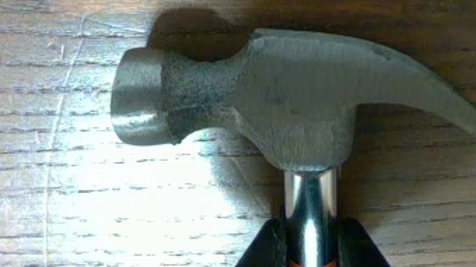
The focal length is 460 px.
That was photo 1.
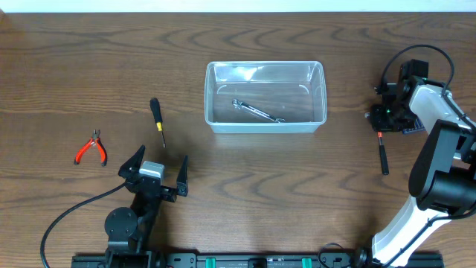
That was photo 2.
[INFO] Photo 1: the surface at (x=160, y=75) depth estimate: 8 centimeters
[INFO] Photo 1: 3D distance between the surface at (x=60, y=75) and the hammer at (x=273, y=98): 4 centimeters
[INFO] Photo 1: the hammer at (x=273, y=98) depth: 7 centimeters
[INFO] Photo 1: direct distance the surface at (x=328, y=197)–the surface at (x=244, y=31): 3 centimeters
